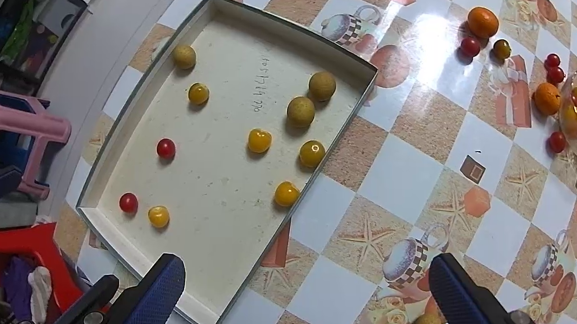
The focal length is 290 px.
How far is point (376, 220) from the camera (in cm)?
26.3
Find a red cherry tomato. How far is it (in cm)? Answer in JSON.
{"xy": [556, 142], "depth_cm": 23.5}
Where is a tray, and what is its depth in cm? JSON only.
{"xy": [256, 60], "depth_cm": 28.6}
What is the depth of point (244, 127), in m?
0.279
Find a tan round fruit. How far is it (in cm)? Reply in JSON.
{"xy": [301, 112], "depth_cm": 25.2}
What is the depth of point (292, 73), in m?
0.281
